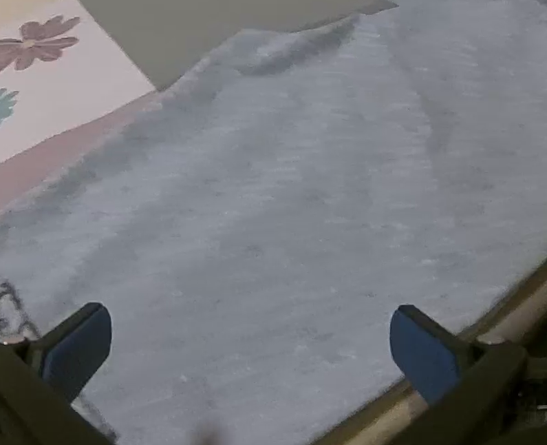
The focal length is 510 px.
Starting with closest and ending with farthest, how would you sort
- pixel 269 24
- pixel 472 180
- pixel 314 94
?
pixel 472 180
pixel 314 94
pixel 269 24

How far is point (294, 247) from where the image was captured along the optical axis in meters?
0.27

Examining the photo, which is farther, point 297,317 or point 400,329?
point 297,317

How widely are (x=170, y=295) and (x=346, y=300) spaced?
0.09 metres

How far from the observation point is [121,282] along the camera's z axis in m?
0.26

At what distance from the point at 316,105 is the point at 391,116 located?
0.05m

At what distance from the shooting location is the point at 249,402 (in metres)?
0.22

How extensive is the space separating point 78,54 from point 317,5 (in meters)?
0.23

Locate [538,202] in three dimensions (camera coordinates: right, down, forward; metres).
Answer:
(0.157, -0.010, 0.274)

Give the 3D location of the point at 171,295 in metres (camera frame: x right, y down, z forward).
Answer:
(-0.051, 0.037, 0.251)

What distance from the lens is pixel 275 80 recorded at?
1.175ft

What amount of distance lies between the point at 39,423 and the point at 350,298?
19.4 cm

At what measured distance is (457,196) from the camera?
282mm

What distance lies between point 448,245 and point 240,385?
0.13m

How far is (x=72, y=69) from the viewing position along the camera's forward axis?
411mm

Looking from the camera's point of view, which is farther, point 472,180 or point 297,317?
point 472,180

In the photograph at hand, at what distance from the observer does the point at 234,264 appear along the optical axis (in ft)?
0.86

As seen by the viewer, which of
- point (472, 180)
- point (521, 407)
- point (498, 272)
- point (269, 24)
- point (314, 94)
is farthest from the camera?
point (269, 24)

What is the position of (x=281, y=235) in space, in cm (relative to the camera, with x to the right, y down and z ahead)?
(0.4, 0.7, 27.4)

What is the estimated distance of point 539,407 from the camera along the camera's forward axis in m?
0.09

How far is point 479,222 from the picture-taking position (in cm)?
27.0

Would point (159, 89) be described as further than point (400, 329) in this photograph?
Yes

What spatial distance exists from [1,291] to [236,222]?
0.13m
